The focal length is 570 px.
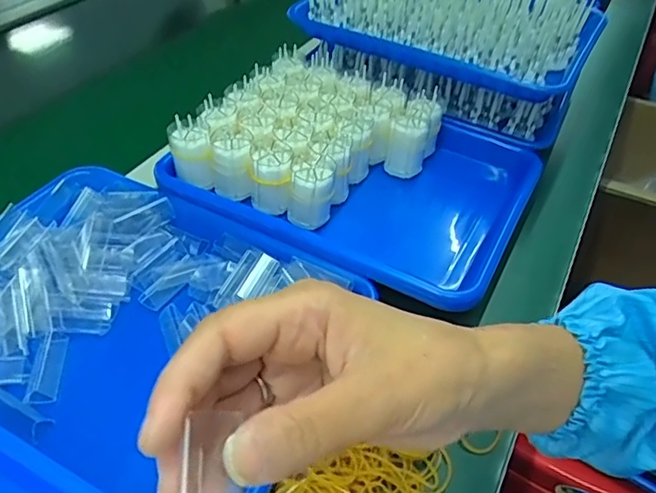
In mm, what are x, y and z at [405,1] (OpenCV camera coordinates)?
(90, -284, 660)

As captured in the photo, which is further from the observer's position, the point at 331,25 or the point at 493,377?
the point at 331,25

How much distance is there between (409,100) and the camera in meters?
0.588

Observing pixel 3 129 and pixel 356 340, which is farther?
pixel 3 129

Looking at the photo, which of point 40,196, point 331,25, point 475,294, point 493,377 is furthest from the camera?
point 331,25

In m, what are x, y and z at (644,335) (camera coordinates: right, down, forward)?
(0.164, 0.046, 0.294)

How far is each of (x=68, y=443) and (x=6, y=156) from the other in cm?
226.8

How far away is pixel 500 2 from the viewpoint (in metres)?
0.646

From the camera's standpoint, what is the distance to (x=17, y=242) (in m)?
0.465

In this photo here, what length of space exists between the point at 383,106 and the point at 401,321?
405mm

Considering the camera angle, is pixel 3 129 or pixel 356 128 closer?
pixel 356 128

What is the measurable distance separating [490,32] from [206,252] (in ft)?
1.290

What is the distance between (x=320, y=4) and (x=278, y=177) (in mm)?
283

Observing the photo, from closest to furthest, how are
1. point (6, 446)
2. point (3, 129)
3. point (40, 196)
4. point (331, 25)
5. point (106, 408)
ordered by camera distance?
point (6, 446), point (106, 408), point (40, 196), point (331, 25), point (3, 129)

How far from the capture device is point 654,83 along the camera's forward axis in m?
1.302

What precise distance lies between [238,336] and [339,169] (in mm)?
340

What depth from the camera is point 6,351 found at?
0.412 m

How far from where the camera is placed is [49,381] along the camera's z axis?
1.329ft

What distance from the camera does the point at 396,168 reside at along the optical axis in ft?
1.930

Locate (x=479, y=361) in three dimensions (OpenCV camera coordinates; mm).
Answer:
(59, 45, 220)

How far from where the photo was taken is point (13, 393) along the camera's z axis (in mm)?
400

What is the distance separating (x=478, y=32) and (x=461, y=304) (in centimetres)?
34.4

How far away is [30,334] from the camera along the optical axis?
419mm
